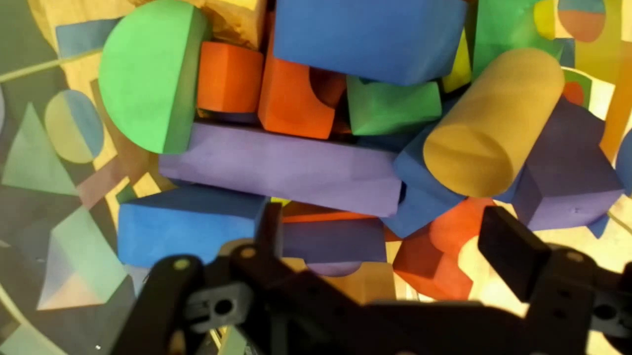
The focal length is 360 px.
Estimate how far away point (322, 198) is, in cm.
21.5
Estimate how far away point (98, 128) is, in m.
0.200
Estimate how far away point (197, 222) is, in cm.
19.7
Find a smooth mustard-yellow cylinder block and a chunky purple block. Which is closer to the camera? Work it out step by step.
Smooth mustard-yellow cylinder block: pixel (493, 121), depth: about 15.1 cm
Chunky purple block: pixel (568, 165), depth: about 18.4 cm
Depths: 15.1 < 18.4
Closer: smooth mustard-yellow cylinder block
